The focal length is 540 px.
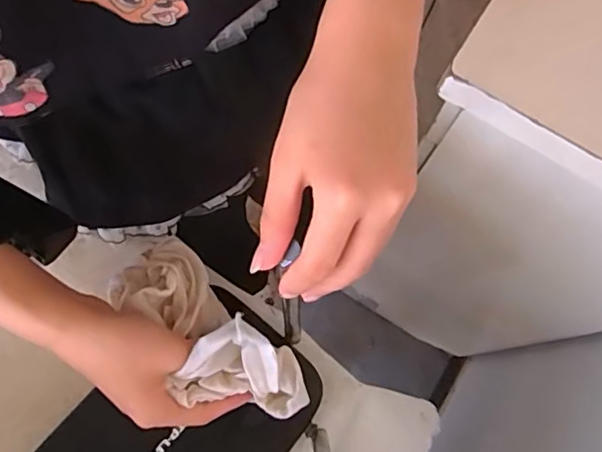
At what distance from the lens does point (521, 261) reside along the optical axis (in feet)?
2.11

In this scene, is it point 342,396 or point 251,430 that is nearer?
point 251,430

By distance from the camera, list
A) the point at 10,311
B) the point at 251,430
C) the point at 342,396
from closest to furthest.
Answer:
the point at 10,311
the point at 251,430
the point at 342,396

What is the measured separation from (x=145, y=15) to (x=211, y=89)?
0.359 feet

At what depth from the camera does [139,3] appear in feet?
0.77

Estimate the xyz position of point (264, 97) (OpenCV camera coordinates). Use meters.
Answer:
(-0.025, -0.087, 0.367)

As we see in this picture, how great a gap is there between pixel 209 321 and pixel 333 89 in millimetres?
204

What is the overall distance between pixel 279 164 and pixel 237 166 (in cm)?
18.2

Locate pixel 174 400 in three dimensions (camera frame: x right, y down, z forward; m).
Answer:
(-0.080, 0.111, 0.343)

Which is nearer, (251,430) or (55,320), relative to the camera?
(55,320)

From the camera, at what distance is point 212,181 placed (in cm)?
43.2

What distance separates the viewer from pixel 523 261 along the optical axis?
639mm

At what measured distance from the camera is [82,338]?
1.000 feet

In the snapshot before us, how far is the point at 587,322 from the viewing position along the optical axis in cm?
71.9

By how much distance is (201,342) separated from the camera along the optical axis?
33.0 cm

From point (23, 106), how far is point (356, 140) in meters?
0.16

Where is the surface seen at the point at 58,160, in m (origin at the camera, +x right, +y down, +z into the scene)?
(-0.176, -0.048, 0.391)

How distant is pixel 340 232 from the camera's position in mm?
236

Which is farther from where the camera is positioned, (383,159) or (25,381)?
(25,381)

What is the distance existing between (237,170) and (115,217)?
0.10 meters

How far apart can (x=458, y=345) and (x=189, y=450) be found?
2.346 ft

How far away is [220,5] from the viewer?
240 mm

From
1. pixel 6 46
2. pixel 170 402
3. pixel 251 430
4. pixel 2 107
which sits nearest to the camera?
pixel 6 46
